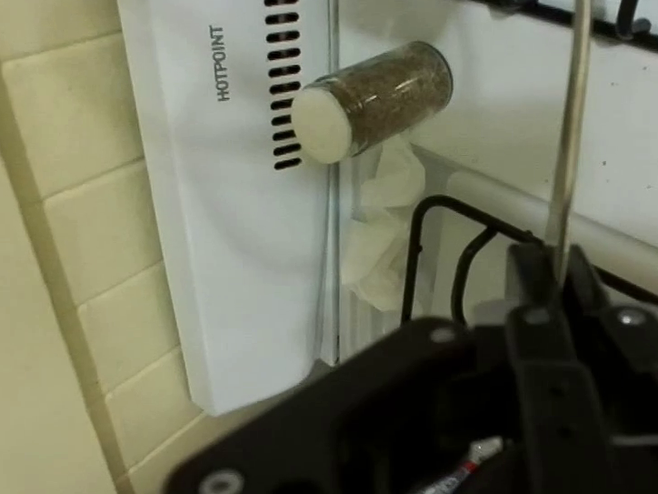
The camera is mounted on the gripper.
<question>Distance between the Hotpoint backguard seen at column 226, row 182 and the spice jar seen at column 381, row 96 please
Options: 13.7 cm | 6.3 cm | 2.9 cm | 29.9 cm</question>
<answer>13.7 cm</answer>
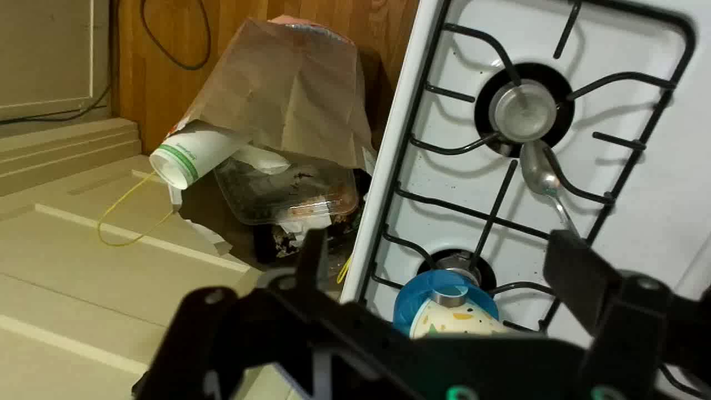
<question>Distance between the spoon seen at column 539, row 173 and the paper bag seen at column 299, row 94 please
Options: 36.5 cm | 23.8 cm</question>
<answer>36.5 cm</answer>
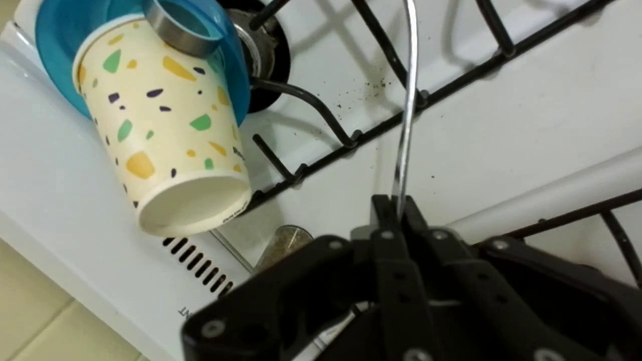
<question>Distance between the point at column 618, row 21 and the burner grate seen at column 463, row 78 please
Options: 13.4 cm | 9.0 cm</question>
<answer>9.0 cm</answer>
